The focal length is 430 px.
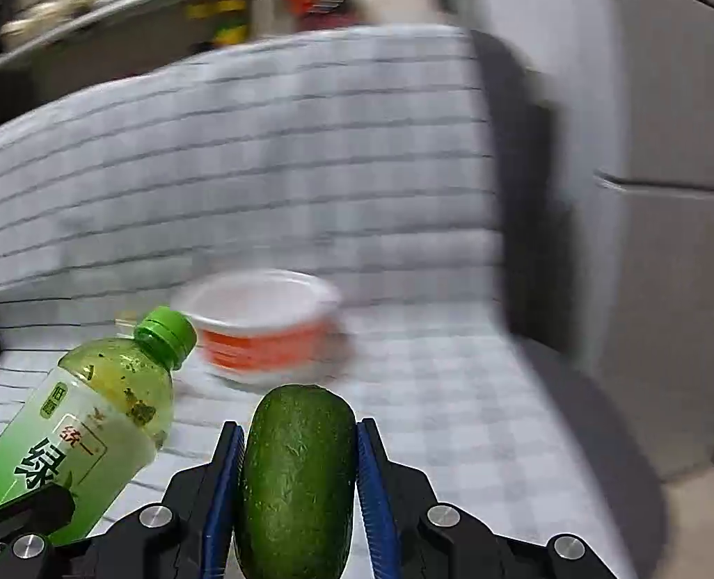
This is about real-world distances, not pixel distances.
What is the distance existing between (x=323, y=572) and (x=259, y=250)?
0.41m

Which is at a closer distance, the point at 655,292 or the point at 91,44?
the point at 655,292

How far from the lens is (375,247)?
461mm

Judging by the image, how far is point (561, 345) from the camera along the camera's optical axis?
1.987ft

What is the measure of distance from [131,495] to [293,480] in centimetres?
23.4

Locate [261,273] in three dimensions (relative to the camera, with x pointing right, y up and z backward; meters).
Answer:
(-0.106, 0.018, -0.469)

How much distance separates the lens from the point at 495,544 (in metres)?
0.07

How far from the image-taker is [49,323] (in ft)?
1.55

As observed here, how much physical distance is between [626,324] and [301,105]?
0.49 meters

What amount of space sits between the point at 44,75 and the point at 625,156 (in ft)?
3.87

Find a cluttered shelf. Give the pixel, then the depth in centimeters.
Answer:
[167, 1], 70.3 centimeters

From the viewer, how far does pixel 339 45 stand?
0.44 m

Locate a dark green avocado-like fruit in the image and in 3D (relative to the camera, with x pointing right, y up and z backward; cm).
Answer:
(296,491), at (-1.3, -4.7, -9.1)

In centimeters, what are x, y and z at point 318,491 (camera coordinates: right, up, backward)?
(-0.8, -4.7, -9.3)

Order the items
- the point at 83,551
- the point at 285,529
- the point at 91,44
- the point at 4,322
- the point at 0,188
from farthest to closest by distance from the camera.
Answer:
the point at 91,44
the point at 4,322
the point at 0,188
the point at 285,529
the point at 83,551

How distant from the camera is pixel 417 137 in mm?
439

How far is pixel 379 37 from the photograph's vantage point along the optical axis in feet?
1.42

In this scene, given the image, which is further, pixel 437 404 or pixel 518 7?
pixel 518 7

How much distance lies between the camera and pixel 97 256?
445mm
